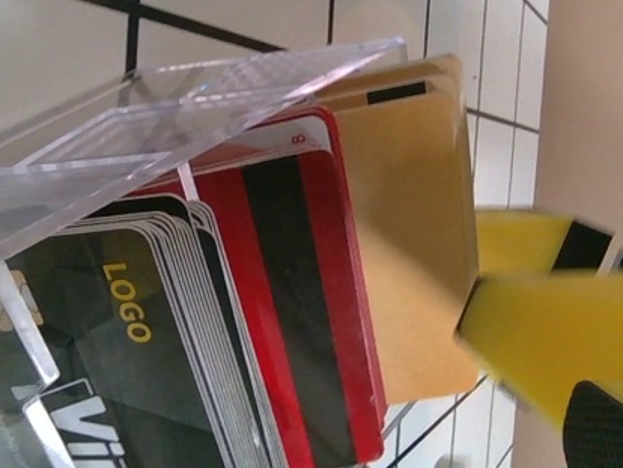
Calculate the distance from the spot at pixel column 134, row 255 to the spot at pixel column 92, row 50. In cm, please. approx. 6.9 centimeters
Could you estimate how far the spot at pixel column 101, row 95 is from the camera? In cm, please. approx. 14.2 centimeters
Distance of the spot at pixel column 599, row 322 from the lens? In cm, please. approx. 10.8 centimeters
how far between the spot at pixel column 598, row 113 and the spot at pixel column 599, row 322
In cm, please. approx. 55.3 centimeters
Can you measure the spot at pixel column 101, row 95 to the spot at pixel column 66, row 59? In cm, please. approx. 1.3 centimeters
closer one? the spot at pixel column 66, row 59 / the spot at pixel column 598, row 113 the spot at pixel column 66, row 59
